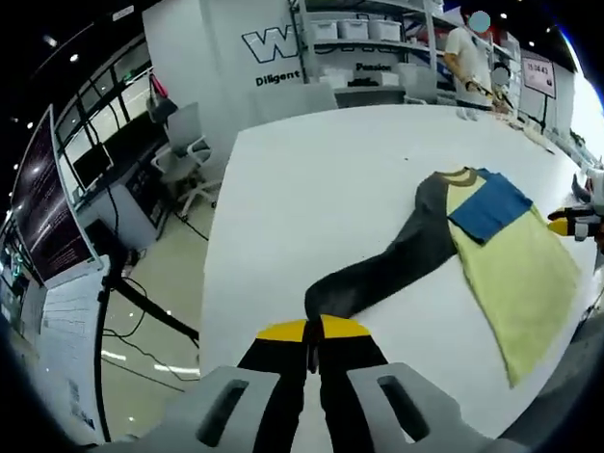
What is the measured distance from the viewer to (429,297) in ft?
0.714

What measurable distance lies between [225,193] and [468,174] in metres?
0.611

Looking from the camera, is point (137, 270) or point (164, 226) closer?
point (137, 270)

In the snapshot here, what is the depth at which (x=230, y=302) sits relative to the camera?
10.68 inches

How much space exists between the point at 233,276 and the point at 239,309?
0.200 feet

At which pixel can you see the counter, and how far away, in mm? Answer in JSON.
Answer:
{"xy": [312, 178], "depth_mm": 454}

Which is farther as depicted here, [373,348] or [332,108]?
[332,108]

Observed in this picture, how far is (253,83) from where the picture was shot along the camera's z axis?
1.961 meters

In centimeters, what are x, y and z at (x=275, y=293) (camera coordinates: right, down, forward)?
(-3.6, 9.2, 27.0)

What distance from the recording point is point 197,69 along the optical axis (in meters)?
1.510

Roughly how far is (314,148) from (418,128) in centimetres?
41.7

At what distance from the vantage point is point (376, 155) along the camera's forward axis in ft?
1.591

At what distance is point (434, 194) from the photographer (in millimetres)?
338

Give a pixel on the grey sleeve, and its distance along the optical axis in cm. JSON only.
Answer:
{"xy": [399, 260], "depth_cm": 24.9}

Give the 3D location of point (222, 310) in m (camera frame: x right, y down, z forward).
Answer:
(-0.116, 0.122, 0.263)

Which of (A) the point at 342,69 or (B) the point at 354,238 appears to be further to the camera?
(A) the point at 342,69

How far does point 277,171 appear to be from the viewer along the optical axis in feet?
1.667

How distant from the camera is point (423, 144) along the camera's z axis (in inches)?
19.92

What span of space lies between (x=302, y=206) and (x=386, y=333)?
0.884ft
